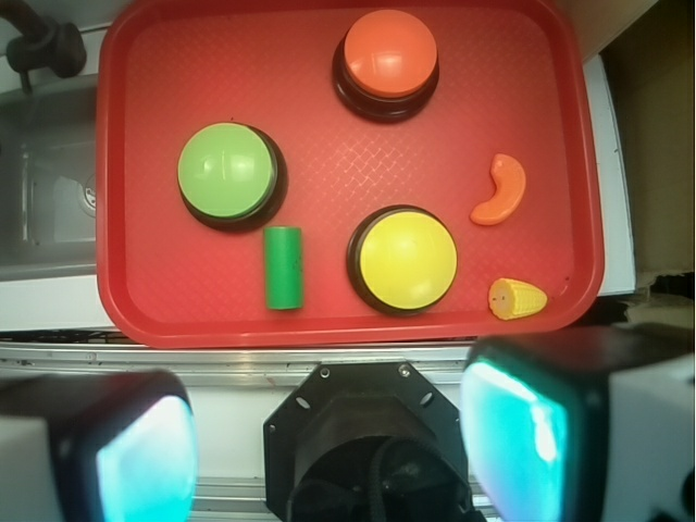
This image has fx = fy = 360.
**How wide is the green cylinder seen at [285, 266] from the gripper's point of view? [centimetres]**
Around 2.7 cm across.

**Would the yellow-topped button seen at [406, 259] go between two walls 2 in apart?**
Nope

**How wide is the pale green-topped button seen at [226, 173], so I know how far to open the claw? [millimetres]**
Somewhere near 74 mm.

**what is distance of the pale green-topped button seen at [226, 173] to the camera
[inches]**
I'd estimate 10.4 in.

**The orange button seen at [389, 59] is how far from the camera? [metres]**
The depth is 0.263 m.

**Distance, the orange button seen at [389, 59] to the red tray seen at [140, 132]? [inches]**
It's about 8.4 in.

